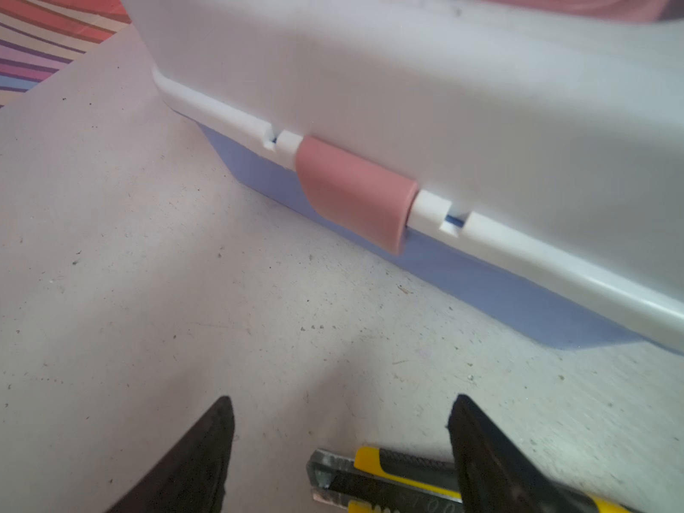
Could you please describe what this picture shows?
A white and lavender plastic box with a pink latch sits on a pale, speckled surface, with a yellow and black utility knife in front of it near two dark gripper fingers.
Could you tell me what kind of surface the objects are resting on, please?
A pale, speckled flat surface
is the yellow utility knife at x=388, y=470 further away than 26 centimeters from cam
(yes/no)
no
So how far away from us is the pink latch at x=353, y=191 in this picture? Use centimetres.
9.8
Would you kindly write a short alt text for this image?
A gripper's view of a utility knife beside a plastic storage box.
